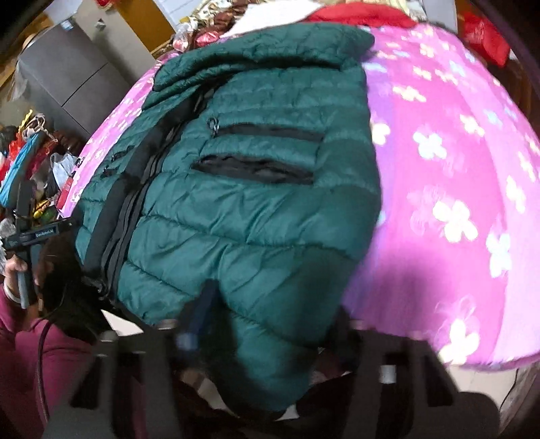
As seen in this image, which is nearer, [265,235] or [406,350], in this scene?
[406,350]

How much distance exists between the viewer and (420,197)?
0.122m

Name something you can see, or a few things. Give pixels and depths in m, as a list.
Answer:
- jacket [252,202]: 0.129 m

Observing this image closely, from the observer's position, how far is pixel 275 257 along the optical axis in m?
0.104

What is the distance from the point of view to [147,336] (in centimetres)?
6.7

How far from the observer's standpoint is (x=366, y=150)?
122 mm

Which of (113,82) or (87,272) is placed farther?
(113,82)

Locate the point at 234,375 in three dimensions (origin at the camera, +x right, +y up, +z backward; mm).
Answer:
(-13, -73, -86)

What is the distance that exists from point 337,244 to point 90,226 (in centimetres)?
28.3

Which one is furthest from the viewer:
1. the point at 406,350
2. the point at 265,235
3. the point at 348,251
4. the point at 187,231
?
the point at 187,231

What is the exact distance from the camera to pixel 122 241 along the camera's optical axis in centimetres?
17.5

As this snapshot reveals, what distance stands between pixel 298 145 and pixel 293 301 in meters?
0.113

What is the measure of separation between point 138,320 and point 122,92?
1835 millimetres

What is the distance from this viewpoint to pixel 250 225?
12.3cm

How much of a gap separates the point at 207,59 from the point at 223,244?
31.2cm

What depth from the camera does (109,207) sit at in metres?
0.190

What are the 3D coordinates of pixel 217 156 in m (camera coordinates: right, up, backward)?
(-0.037, 0.064, -0.167)

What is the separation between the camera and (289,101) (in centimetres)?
17.5
